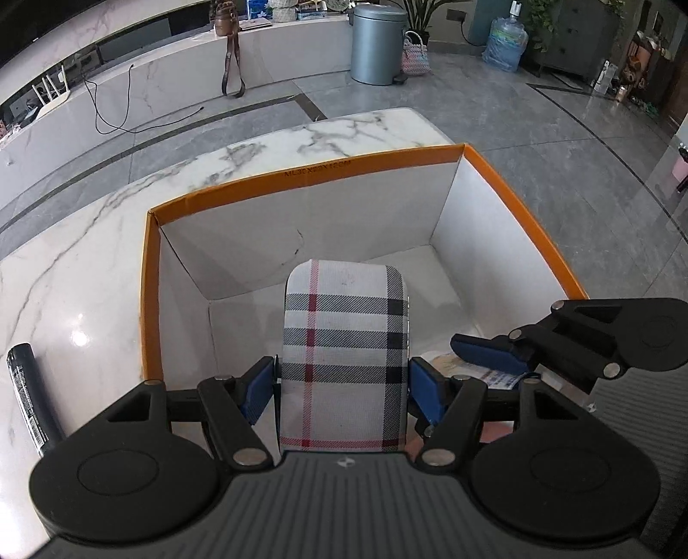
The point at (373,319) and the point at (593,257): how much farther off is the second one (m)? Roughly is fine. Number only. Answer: 0.68
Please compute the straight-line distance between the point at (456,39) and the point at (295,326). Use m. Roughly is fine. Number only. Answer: 2.43
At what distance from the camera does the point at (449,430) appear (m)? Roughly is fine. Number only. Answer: 0.07
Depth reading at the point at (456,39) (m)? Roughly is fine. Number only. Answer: 1.64
